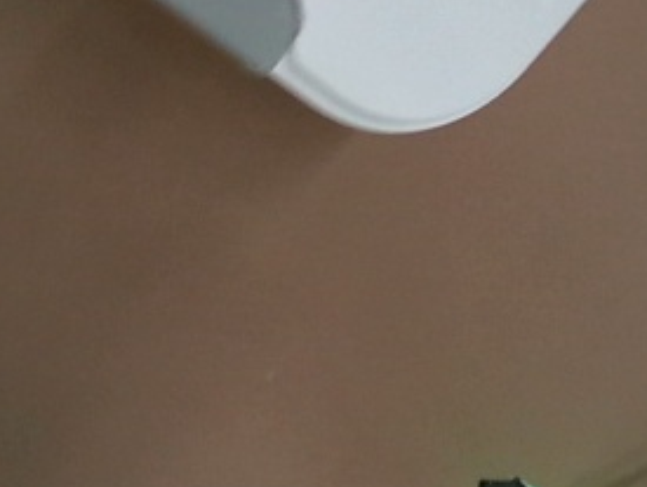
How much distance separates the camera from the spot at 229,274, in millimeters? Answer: That's 521 mm.
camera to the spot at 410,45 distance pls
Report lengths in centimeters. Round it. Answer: The camera is 33 cm from the spot at 410,45.
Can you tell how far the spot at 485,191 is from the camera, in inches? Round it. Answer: Roughly 22 in from the viewpoint.
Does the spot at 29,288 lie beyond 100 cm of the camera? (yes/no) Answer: No
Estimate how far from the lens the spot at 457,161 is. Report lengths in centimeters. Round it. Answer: 54 cm, roughly.
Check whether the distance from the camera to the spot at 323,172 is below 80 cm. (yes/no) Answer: Yes
